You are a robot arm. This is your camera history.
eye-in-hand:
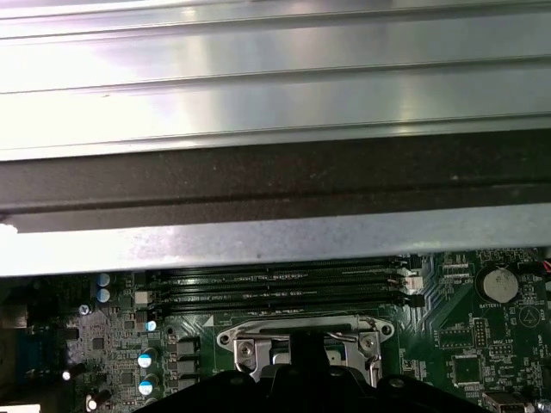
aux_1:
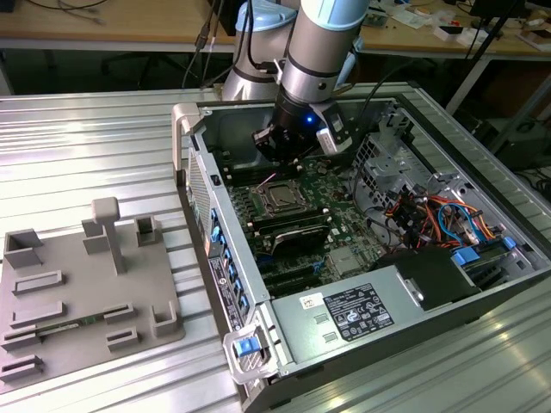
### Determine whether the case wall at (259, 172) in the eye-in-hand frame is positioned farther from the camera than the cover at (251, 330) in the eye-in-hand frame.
no

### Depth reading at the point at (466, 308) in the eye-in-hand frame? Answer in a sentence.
The depth of the point at (466, 308) in the eye-in-hand frame is 19.8 cm.

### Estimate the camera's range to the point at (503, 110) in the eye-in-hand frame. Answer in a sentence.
Measured from the camera, the point at (503, 110) in the eye-in-hand frame is 22.2 cm away.

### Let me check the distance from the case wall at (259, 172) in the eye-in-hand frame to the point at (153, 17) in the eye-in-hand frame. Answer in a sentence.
As the crow flies, the case wall at (259, 172) in the eye-in-hand frame to the point at (153, 17) in the eye-in-hand frame is 23.6 cm.

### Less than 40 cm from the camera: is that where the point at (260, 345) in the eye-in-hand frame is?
yes

